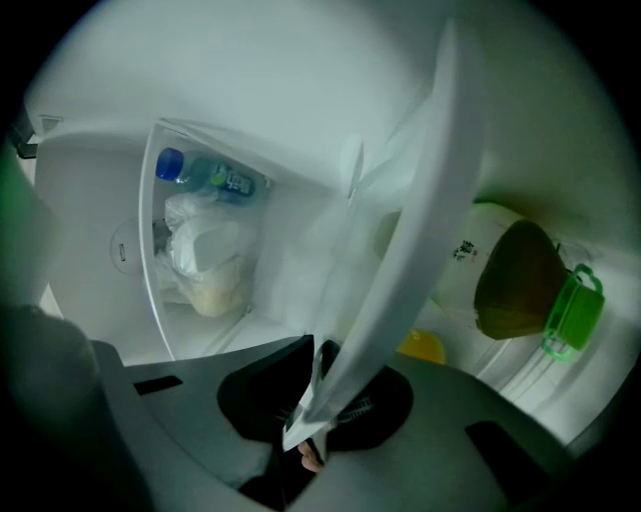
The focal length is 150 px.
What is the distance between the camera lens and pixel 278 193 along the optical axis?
34.2 centimetres

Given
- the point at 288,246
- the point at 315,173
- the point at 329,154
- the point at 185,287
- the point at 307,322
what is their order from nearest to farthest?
the point at 329,154
the point at 315,173
the point at 185,287
the point at 288,246
the point at 307,322

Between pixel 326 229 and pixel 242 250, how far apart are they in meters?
0.196

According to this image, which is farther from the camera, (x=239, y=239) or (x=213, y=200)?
(x=239, y=239)

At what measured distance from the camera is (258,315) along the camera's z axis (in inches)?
17.06

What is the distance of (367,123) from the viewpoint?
70 millimetres

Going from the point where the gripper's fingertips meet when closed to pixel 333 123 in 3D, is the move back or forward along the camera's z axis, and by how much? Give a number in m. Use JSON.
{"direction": "back", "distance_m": 0.026}

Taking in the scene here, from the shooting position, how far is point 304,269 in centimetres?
38.3

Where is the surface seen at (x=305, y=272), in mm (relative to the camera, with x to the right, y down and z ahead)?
(-37, 37, 385)

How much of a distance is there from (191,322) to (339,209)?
1.570 ft

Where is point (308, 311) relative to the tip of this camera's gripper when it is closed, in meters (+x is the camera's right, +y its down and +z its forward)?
(-0.025, 0.098, 0.307)

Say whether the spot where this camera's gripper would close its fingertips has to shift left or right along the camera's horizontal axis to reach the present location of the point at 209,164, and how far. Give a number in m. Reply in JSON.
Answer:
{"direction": "left", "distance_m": 0.147}

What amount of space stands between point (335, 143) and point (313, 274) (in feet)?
1.014

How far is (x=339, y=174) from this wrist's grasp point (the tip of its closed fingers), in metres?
0.187

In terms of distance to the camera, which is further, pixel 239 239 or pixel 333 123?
pixel 239 239

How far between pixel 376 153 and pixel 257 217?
304mm

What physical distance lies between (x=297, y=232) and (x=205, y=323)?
0.350m

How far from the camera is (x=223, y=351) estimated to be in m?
0.286

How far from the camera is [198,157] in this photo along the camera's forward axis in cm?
14.5

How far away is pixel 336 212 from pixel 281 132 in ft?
0.790

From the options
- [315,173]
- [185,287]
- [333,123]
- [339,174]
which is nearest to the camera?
[333,123]

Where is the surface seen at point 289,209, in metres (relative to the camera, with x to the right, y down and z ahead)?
(-0.073, -0.117, 0.349)

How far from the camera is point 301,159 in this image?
166mm

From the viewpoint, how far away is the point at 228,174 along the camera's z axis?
0.663 ft

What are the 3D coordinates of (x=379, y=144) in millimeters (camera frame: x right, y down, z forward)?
(42, -81, 89)

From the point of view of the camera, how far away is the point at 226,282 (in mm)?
288

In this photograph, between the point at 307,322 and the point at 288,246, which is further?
the point at 307,322
